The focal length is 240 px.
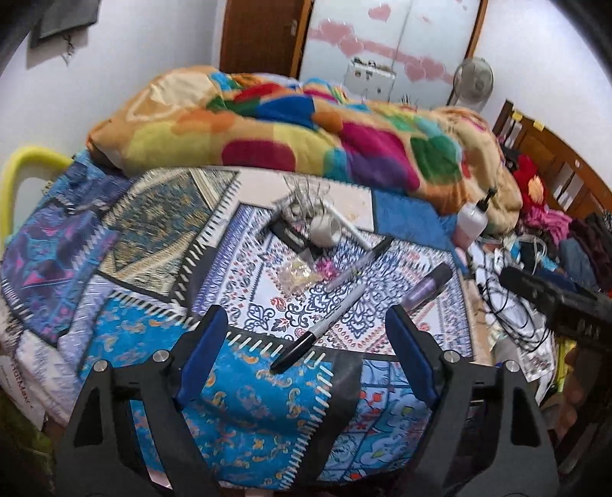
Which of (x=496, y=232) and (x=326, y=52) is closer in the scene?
(x=496, y=232)

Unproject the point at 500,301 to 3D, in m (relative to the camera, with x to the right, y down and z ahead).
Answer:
(0.442, 0.125, 0.385)

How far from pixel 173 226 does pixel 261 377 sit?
0.714 ft

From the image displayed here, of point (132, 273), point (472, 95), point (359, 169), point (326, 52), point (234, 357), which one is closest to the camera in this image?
point (234, 357)

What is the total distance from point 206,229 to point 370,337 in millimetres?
229

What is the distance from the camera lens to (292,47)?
1.84 m

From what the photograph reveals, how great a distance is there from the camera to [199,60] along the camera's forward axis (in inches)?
65.39

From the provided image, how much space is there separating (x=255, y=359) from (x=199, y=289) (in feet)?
0.31

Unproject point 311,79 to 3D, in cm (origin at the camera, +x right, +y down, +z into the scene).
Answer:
(2.2, -70.4, 80.4)

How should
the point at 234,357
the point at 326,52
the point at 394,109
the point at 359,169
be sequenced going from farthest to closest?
the point at 326,52, the point at 394,109, the point at 359,169, the point at 234,357

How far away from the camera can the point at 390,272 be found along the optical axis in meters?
0.28

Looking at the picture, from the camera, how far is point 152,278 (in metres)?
0.22

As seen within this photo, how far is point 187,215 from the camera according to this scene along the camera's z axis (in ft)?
0.95

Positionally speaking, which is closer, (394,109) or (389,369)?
(389,369)

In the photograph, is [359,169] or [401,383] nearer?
[401,383]

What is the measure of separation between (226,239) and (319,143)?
10.74 inches

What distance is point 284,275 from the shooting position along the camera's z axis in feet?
0.83

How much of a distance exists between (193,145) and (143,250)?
0.24 metres

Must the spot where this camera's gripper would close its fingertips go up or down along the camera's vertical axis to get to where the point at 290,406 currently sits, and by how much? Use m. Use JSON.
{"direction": "down", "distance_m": 0.105}

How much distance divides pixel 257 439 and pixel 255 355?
10.1 cm

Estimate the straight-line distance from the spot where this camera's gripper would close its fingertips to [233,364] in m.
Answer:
0.11

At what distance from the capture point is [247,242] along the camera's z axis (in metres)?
0.28

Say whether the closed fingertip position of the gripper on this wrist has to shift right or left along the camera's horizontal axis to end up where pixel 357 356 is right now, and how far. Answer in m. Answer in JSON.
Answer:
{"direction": "right", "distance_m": 0.051}

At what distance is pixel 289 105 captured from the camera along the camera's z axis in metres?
0.46

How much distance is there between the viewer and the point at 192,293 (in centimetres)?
22.0

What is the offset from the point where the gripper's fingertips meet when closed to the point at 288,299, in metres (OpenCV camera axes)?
(-0.017, 0.019, 0.106)

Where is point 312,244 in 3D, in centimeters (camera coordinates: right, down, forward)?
(0.8, -0.3, 28.7)
